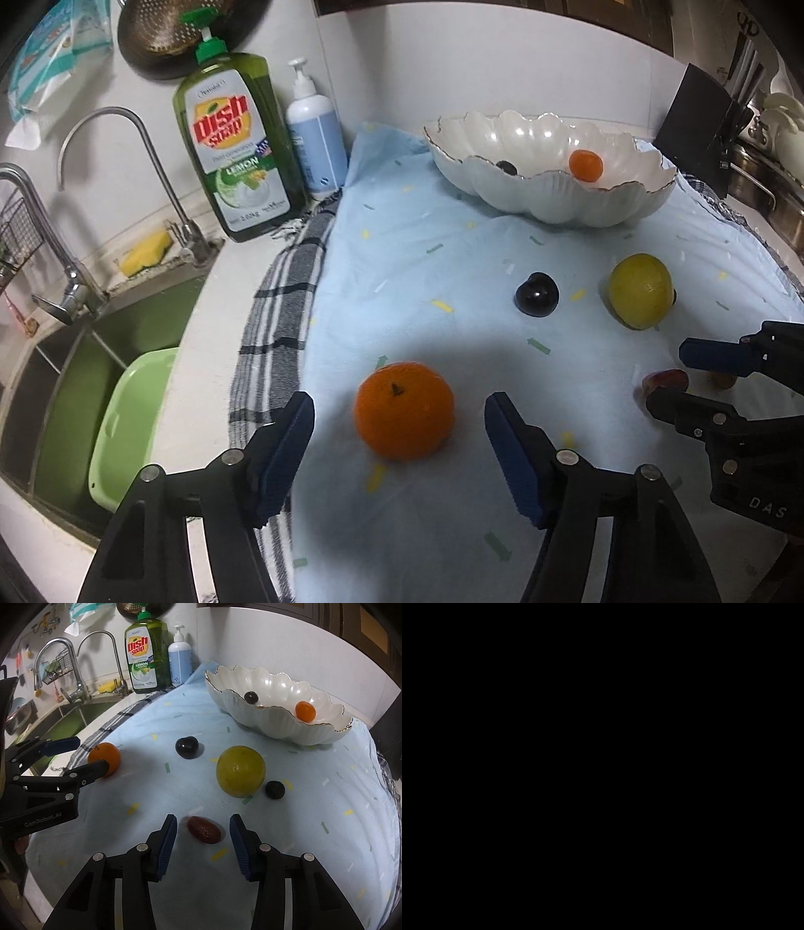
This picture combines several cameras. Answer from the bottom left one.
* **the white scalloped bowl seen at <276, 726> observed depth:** 16.3 cm
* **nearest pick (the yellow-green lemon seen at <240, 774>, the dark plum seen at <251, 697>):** the yellow-green lemon
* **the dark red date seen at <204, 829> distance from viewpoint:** 12.0 cm
